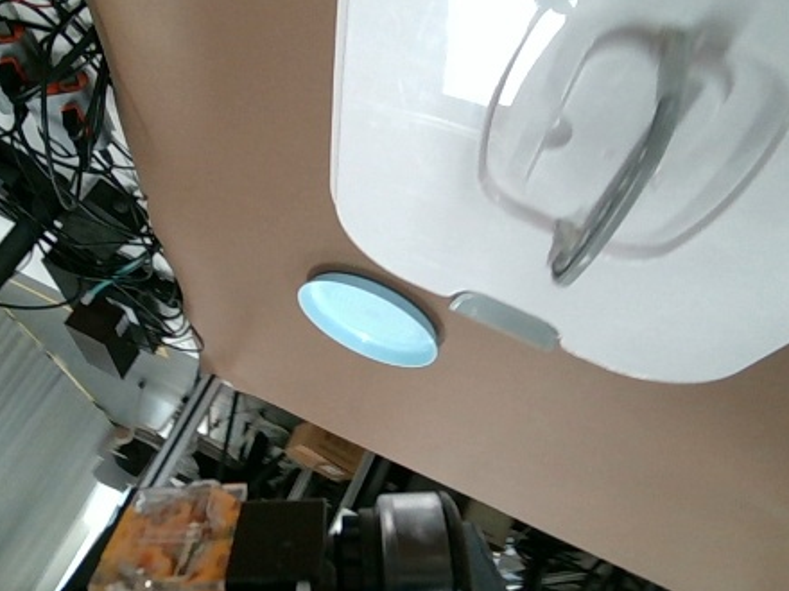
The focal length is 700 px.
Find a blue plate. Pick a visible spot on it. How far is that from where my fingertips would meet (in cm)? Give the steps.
Where the fingertips would meet: at (291, 548), depth ≈ 16.4 cm
Blue plate: at (355, 310), depth ≈ 86.8 cm
Forward = object depth - fingertip depth = 86.8 - 16.4 = 70.4 cm
Right of the fingertips ≈ 3.4 cm
Down from the fingertips ≈ -4.2 cm
Straight-line distance = sqrt(forward^2 + right^2 + down^2) = sqrt(70.4^2 + 3.4^2 + (-4.2)^2) = 70.6 cm
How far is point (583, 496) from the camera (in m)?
1.089
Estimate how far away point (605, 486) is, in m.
1.007
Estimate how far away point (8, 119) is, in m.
0.900
